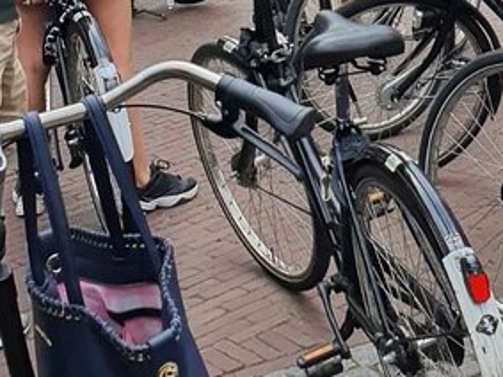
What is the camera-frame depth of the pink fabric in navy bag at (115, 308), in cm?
268.2
